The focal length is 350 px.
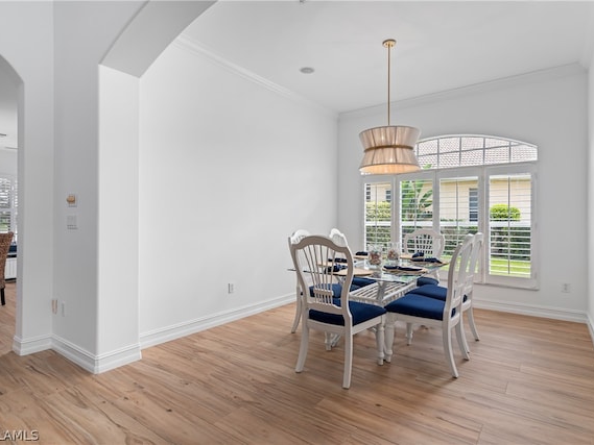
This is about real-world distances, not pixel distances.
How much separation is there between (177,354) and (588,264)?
4489 mm

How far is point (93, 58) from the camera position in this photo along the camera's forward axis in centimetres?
275

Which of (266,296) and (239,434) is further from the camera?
(266,296)

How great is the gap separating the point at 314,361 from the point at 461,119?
153 inches

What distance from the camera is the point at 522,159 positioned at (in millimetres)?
4444

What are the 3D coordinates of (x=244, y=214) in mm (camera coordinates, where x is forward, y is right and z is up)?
(4355, -650, 103)

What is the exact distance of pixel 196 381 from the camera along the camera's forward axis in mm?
2548

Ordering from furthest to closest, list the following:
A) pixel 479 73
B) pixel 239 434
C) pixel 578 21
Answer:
pixel 479 73, pixel 578 21, pixel 239 434

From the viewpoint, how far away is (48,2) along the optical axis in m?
3.12

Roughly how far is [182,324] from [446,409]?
2533 mm

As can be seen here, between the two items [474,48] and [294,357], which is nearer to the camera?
[294,357]

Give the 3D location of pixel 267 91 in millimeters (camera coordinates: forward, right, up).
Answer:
(4694, -392, 1768)

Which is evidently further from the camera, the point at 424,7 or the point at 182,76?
the point at 182,76

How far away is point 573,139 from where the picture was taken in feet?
13.4

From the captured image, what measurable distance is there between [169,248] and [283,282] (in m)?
1.93

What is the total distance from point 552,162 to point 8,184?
1076 centimetres

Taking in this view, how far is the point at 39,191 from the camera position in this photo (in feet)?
10.0

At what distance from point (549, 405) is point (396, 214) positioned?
11.4ft

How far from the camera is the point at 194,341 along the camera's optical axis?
343 cm

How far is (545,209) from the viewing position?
14.1ft

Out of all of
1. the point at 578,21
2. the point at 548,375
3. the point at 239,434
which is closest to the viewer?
the point at 239,434

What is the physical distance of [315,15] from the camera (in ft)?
10.2

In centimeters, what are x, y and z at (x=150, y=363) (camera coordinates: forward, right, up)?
(288, -120, -116)
